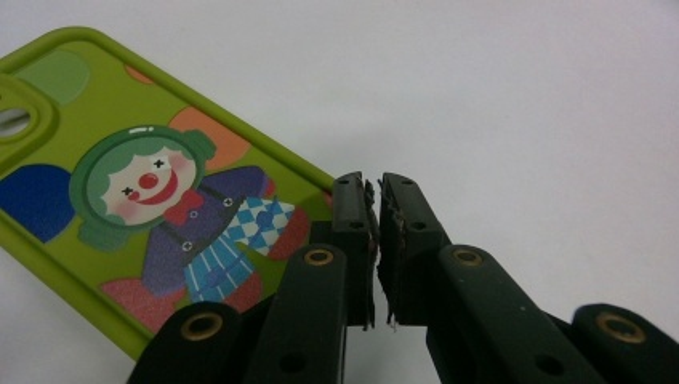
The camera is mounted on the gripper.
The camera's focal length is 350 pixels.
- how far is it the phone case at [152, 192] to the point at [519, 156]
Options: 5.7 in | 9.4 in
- 5.7 in
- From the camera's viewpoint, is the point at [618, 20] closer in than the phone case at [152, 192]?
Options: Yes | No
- No
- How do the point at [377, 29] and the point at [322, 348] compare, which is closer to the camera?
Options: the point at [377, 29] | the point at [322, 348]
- the point at [322, 348]
